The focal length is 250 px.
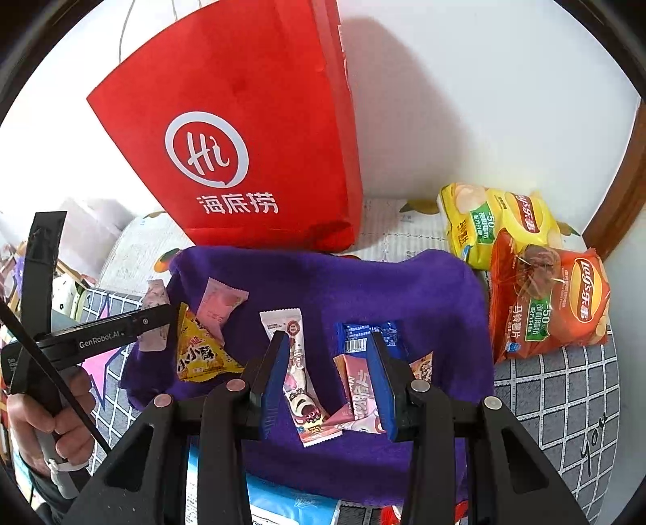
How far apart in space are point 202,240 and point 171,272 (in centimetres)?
6.0

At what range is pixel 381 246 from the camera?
0.939ft

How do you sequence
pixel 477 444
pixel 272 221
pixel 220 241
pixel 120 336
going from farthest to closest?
1. pixel 220 241
2. pixel 272 221
3. pixel 120 336
4. pixel 477 444

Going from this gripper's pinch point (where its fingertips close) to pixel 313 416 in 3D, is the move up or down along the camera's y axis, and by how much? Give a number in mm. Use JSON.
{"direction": "down", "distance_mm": 77}

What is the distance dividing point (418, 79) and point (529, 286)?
0.763 ft

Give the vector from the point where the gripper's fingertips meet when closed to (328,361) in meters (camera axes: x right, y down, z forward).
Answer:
(-0.001, 0.042, 0.088)

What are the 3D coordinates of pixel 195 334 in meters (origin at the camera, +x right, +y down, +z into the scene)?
(-0.123, 0.056, 0.203)

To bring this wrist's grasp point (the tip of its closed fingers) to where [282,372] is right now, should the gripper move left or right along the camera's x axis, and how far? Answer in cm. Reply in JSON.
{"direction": "left", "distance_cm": 1.9}

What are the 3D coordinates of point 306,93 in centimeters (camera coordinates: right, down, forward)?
(-1.4, -11.4, 12.5)

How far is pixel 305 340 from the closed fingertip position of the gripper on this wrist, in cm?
10.7

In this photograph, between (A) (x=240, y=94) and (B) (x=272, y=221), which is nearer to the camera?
(A) (x=240, y=94)

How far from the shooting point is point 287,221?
0.24 meters

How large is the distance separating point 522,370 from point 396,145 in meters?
0.29

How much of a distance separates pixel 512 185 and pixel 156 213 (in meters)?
0.63

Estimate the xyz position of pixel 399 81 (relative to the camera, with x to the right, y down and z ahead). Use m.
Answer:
(0.076, -0.205, 0.196)

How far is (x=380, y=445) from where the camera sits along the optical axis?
170mm

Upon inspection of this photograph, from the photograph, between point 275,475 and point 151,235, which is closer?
point 275,475

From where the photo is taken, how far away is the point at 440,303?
0.21m

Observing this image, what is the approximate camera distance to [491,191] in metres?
0.23

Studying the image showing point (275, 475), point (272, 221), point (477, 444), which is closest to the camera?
point (477, 444)

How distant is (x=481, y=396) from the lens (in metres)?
0.15

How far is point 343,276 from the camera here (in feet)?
0.79

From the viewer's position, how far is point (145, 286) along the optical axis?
309 millimetres

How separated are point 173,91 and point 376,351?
8.38 inches

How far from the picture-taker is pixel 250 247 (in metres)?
0.29

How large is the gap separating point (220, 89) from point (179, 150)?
7.6 cm

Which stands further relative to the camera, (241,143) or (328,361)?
(328,361)
